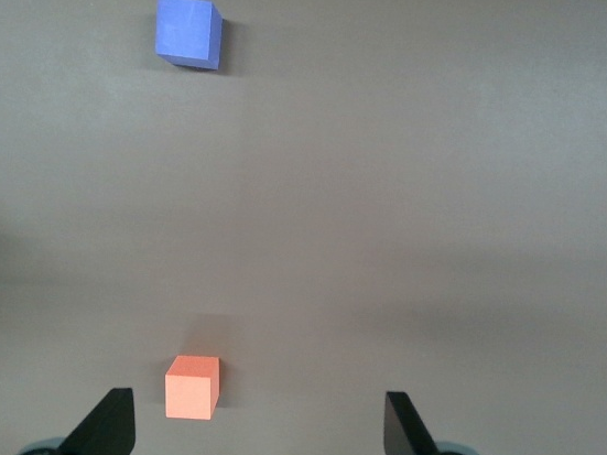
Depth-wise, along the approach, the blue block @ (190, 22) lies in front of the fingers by 0.33 m.
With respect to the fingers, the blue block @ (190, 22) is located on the left.
